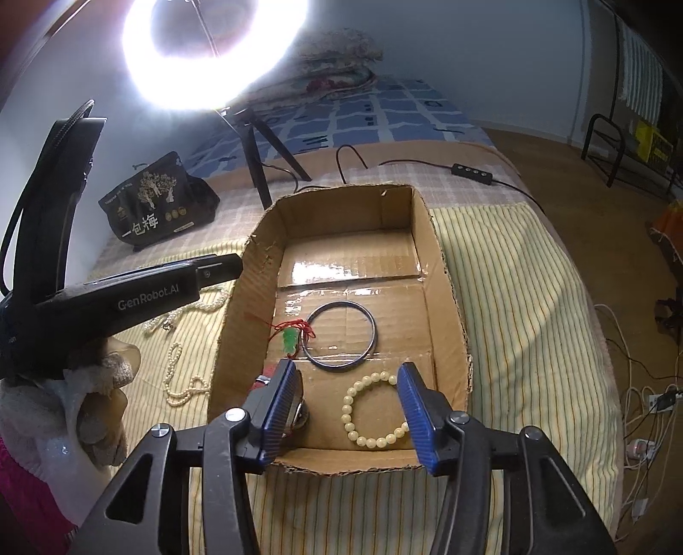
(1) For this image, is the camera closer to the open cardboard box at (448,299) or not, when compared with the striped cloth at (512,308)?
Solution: Yes.
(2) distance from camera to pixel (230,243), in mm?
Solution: Approximately 342mm.
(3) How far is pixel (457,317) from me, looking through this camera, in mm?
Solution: Approximately 169mm.
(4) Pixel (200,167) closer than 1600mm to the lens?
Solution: Yes.
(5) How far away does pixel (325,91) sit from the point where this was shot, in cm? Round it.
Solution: Approximately 82cm.
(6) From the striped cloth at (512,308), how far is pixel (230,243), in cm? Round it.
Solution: Approximately 36cm.
